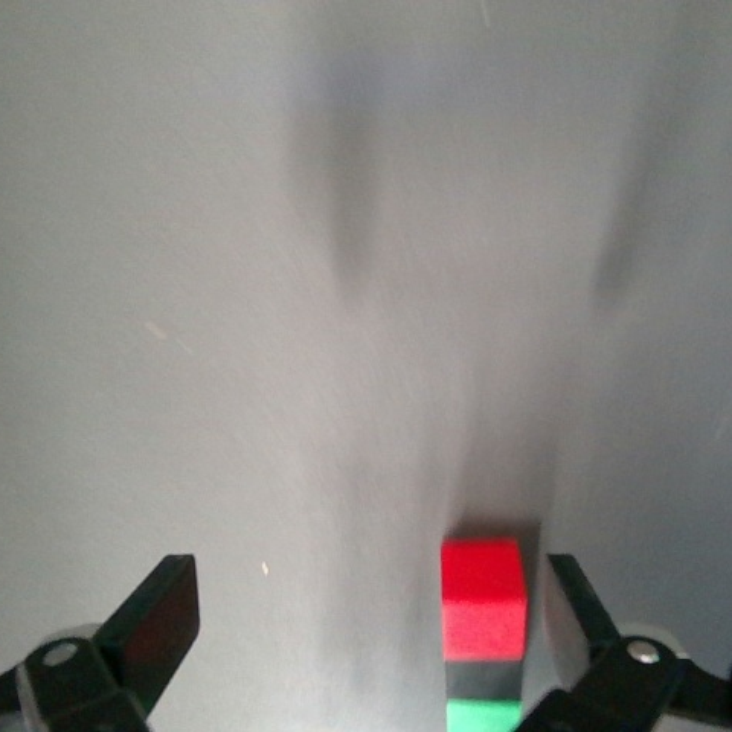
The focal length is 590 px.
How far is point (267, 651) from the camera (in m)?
0.315
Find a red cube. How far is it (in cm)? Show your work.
Location: (482, 583)
Opposite edges: (483, 540), (485, 659)
Span in pixels = sqrt((485 - 483)^2 + (659 - 540)^2) = 119 px
Real span ≈ 5.0 cm
Distance = focal length * real span / span in pixels = 590 * 5.0 / 119 = 24.8 cm
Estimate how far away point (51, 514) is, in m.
0.281
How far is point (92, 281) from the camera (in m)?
0.226
